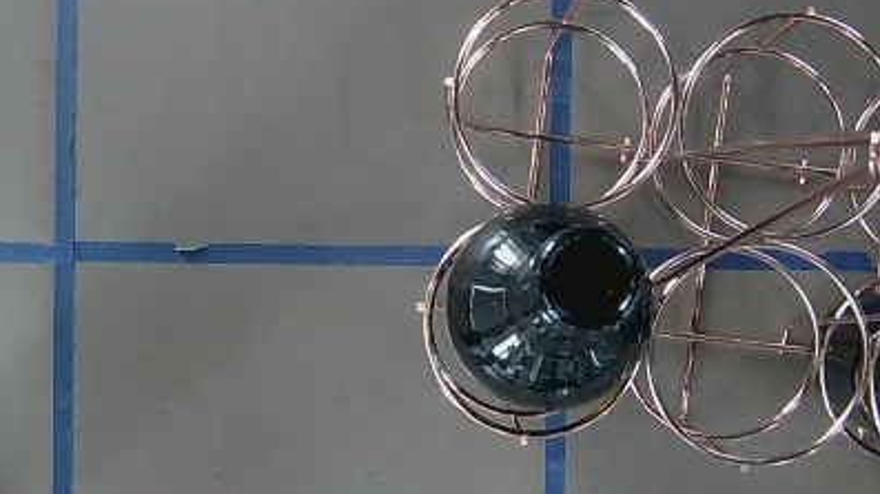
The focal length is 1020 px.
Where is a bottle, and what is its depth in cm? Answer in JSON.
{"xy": [548, 284], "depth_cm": 25.1}
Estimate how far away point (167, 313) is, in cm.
50.7
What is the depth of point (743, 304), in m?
0.505
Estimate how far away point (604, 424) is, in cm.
50.8
